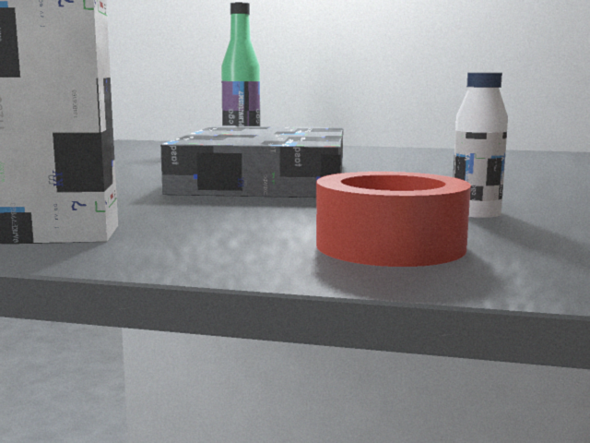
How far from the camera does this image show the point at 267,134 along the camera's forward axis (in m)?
0.821

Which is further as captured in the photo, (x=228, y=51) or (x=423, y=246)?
(x=228, y=51)

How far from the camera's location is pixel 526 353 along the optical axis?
364 mm

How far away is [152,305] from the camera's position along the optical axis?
0.407 meters

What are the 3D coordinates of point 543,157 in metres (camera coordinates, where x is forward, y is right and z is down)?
(1.056, 0.391, -0.101)

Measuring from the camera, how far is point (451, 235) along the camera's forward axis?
0.453 m

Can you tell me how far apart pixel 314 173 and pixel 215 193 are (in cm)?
10.6

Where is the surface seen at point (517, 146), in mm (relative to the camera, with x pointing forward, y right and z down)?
(1155, 383, -129)

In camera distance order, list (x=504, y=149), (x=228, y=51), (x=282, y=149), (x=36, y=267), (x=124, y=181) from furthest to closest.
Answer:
(x=228, y=51) → (x=124, y=181) → (x=282, y=149) → (x=504, y=149) → (x=36, y=267)

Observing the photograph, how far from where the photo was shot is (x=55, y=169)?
0.491m

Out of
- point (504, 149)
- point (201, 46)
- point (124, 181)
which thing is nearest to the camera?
point (504, 149)

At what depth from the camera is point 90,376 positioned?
1956 millimetres

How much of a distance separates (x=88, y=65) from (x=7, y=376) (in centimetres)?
172.1

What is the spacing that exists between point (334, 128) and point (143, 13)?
542mm

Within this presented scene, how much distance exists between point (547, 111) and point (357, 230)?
2.653 feet

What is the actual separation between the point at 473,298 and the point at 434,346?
3.6 cm

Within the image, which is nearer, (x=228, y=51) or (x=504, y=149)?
(x=504, y=149)

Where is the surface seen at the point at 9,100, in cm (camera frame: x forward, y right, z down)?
(47.8, -20.3, -8.6)

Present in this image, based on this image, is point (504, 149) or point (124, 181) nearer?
point (504, 149)

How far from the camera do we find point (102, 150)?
49.5 cm

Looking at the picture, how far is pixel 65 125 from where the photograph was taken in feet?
1.593

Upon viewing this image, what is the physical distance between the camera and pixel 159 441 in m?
1.435

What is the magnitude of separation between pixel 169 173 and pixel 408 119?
0.601 m
